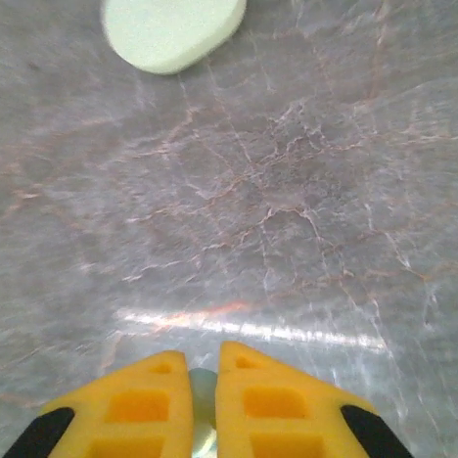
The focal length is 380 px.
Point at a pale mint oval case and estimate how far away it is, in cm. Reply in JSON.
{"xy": [162, 29], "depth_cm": 14.9}
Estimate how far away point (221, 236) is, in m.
0.19
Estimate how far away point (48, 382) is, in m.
0.23
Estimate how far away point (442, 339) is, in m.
0.17
